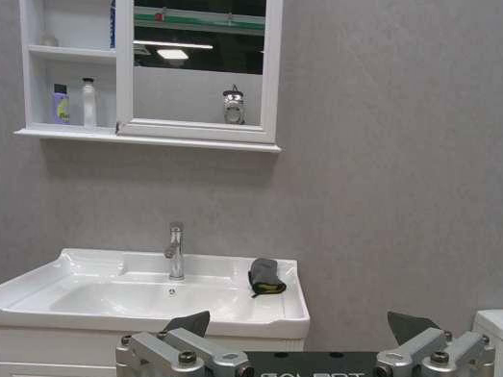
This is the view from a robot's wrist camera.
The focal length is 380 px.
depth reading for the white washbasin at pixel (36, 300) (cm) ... 96.0
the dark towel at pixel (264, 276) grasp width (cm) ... 9.5
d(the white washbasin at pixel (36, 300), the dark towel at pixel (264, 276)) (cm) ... 61.1
